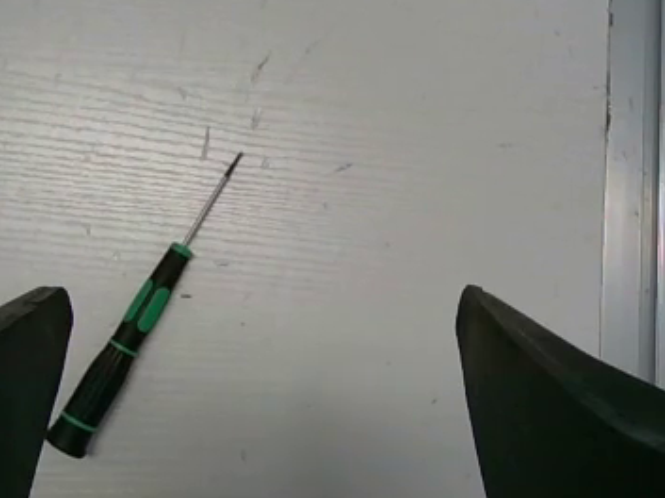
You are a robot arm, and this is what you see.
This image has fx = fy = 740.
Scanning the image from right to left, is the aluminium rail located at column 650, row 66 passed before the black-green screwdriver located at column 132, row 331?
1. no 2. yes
2

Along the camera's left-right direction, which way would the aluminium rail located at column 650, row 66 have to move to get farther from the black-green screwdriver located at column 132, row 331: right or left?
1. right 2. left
1

